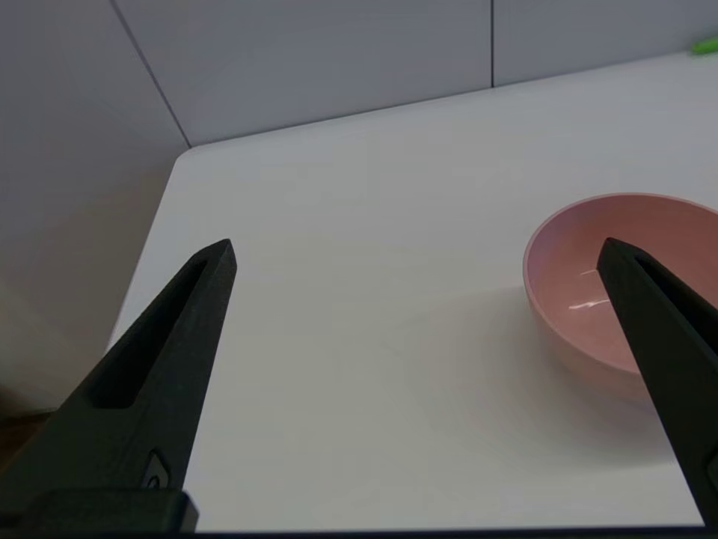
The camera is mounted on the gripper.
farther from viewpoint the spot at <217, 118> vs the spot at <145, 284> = the spot at <217, 118>
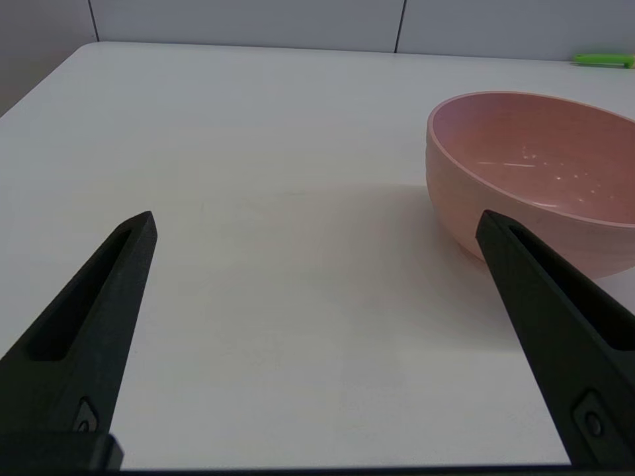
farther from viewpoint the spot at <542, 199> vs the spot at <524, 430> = the spot at <542, 199>
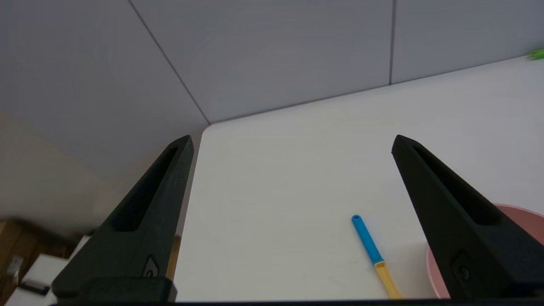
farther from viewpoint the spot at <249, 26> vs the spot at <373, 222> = the spot at <249, 26>
